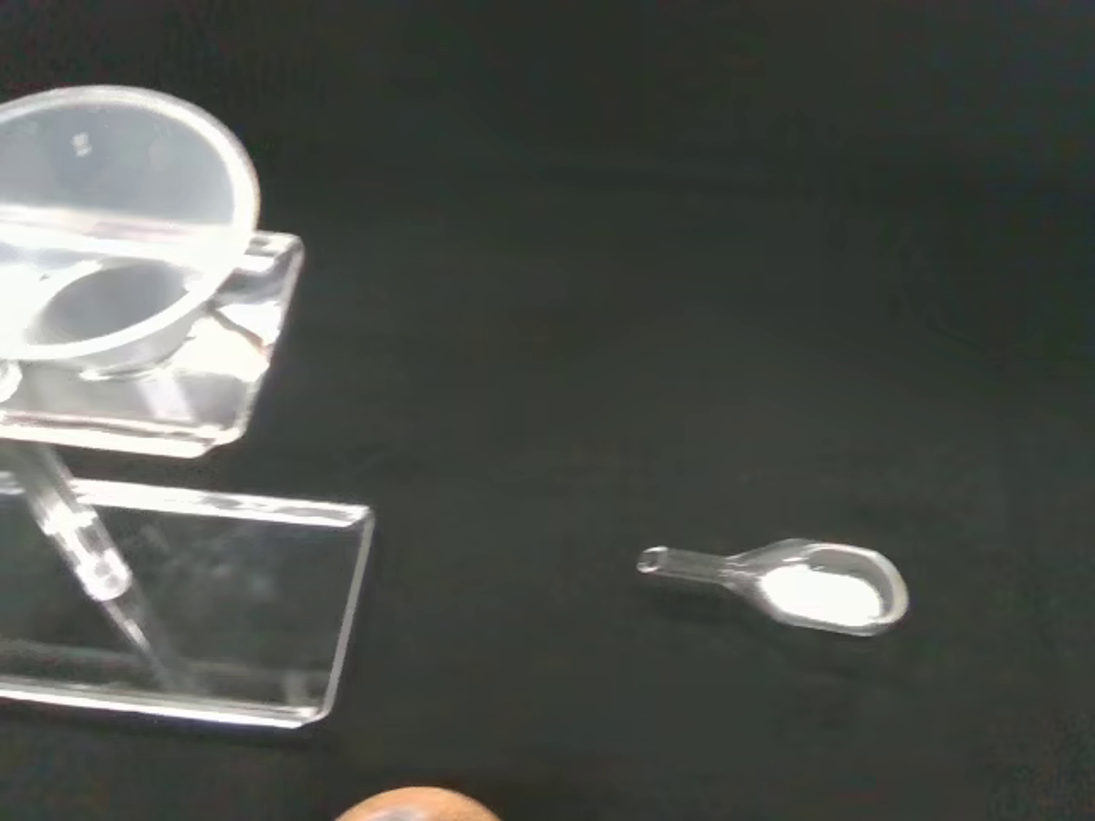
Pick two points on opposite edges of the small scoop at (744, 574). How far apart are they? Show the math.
Physical size ≈ 11.0 cm
Opposite edges: (639, 560), (908, 598)
Size in pixels = √((908 − 639)² + (598 − 560)²) = 272 px
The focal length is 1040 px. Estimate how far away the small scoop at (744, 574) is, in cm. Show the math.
Distance = focal length × physical size ÷ size in pixels = 1040 × 11.0 ÷ 272 = 42.1 cm
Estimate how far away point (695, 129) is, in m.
0.62
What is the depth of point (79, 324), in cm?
28.7
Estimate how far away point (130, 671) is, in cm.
40.9
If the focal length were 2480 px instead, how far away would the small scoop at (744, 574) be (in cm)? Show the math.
Distance = focal length × physical size ÷ size in pixels = 2480 × 11.0 ÷ 272 = 100.3 cm
